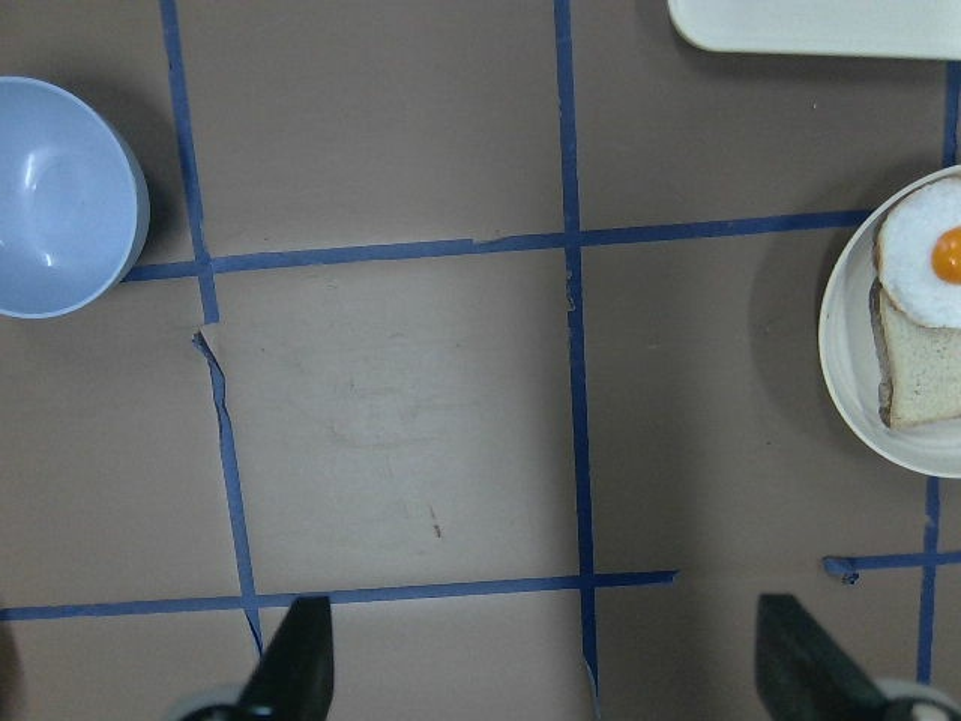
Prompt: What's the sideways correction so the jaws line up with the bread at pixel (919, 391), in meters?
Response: For the bread at pixel (919, 391): 0.264 m right.

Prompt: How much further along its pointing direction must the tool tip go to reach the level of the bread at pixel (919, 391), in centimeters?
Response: Estimated 29.0 cm.

